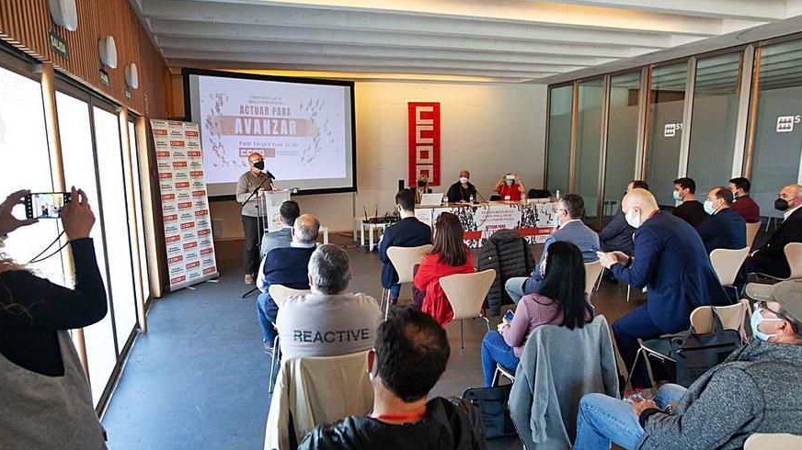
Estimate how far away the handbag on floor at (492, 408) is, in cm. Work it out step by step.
Opposite edges: (486, 386), (491, 439)
Physical span ≈ 29.5 cm
Span in pixels = √((491 − 486)² + (439 − 386)²) = 53 px
Focal length ≈ 500 px
Distance = focal length × physical span / span in pixels = 500 × 29.5 / 53 = 278.3 cm
